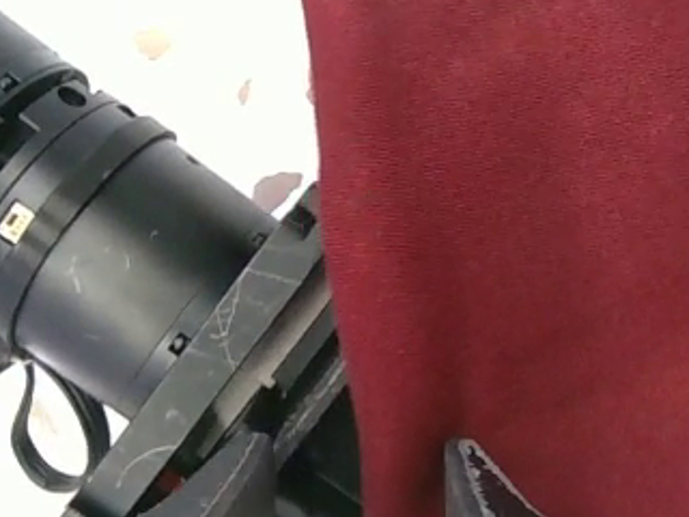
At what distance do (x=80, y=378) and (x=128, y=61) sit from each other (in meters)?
0.162

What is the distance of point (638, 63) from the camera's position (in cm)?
17.7

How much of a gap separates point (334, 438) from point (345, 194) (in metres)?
0.049

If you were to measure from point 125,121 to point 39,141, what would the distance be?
0.059 feet

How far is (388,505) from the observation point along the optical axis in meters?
0.156

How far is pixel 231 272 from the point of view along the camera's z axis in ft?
0.549

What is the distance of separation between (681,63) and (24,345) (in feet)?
0.491

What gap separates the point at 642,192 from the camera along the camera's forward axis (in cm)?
17.5

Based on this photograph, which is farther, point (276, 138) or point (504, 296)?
point (276, 138)

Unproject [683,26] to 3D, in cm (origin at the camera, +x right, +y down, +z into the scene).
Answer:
(7.3, -5.0, 17.9)

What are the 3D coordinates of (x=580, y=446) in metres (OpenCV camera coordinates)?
(0.049, 0.039, 0.170)

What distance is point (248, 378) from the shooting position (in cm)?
15.6

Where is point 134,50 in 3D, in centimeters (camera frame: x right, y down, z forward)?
(-7.2, -7.2, 30.2)

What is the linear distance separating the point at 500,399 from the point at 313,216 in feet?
0.175

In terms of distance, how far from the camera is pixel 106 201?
0.167 metres

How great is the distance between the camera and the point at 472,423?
0.544 ft

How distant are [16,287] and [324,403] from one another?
0.209 ft

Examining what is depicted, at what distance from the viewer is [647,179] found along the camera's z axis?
0.175 m

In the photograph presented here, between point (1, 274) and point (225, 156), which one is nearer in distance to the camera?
point (1, 274)

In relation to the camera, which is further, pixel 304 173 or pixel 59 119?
pixel 304 173

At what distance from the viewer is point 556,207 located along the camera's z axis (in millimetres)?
172
